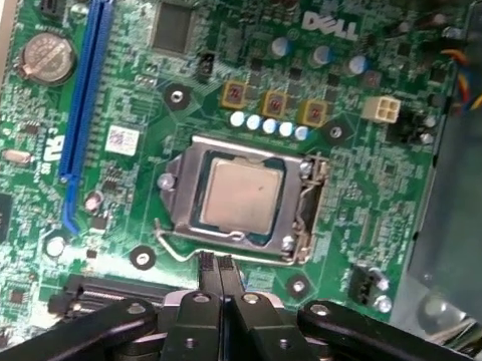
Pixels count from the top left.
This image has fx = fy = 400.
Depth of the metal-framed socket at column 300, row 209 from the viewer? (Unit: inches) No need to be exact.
I'd estimate 7 inches.

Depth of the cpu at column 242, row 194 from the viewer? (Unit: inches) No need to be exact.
I'd estimate 7 inches.

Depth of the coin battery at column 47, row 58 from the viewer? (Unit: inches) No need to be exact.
I'd estimate 7 inches.

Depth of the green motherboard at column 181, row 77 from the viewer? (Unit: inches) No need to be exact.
I'd estimate 7 inches.

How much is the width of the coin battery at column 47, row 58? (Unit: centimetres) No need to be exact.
Approximately 2 centimetres.

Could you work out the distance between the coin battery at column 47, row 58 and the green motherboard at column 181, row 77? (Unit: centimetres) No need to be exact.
About 6 centimetres, straight-line.

